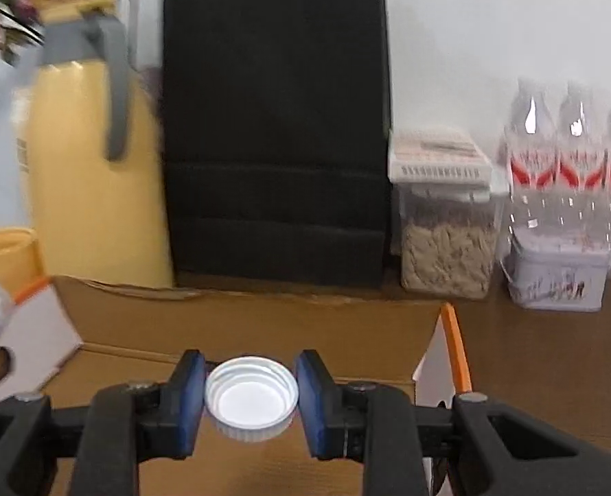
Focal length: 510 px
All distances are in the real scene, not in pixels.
[request] How far apart, point to point, are point [467, 229] and point [317, 107]?
[reply] Roughly 193 millimeters
[request] How far apart, point to point, are point [454, 47] and point [433, 396]?
[reply] Roughly 419 millimeters
[request] How far apart, point to point, are point [582, 218] and point [8, 261]?
[reply] Roughly 627 millimeters
[request] please estimate depth for point [433, 396]
[reply] Roughly 313 millimeters
[request] In this image, which is closer: point [454, 47] or point [594, 348]?
[reply] Point [594, 348]
[request] Camera-to-point [467, 229] range?
[reply] Roughly 491 millimeters
